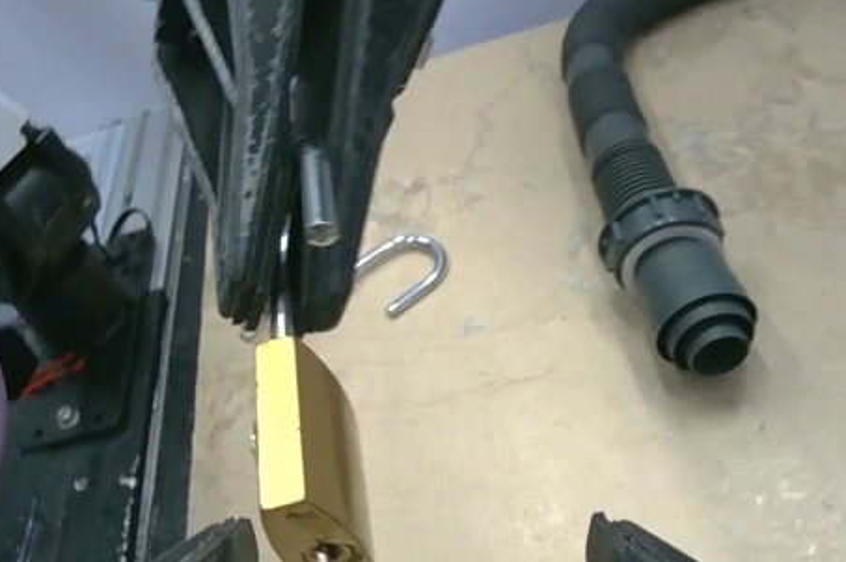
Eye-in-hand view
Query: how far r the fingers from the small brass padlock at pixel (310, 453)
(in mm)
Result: 38 mm.
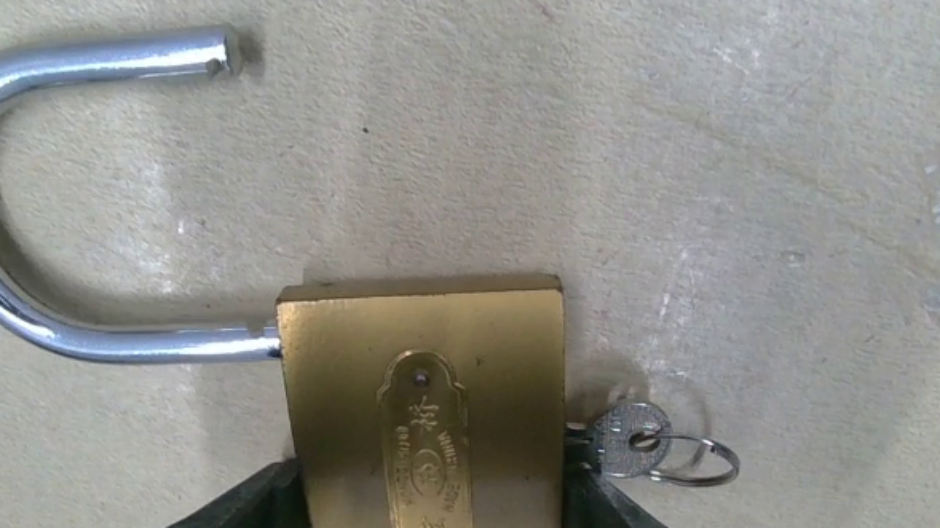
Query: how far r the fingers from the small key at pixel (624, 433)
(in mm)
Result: 42 mm.
